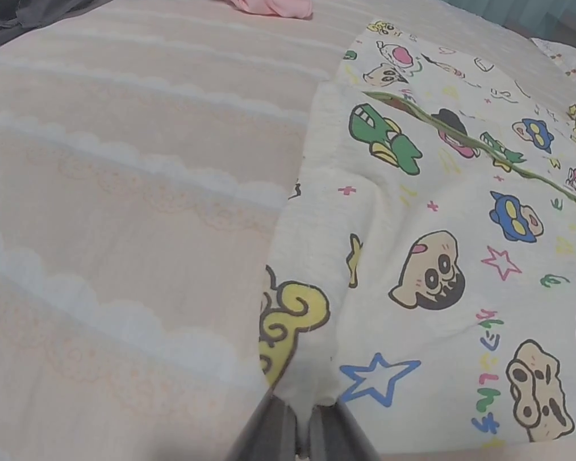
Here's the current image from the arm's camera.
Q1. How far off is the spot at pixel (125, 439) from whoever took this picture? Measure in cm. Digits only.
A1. 7.7

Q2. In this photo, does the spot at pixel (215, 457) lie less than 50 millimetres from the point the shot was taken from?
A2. No.

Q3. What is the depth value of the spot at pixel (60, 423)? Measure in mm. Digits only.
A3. 74

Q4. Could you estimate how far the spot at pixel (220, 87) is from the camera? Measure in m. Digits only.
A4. 0.201

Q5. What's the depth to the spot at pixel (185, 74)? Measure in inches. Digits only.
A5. 8.2

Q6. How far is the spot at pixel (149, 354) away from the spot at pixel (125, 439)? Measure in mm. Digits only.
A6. 30

